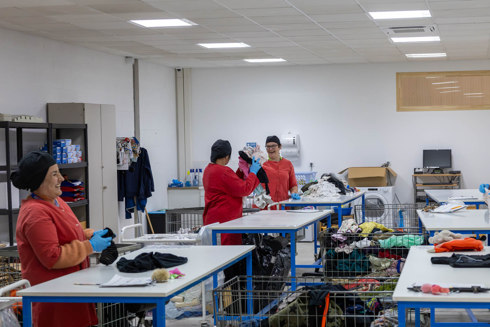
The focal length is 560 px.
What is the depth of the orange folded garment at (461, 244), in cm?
310.4
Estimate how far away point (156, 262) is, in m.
2.828
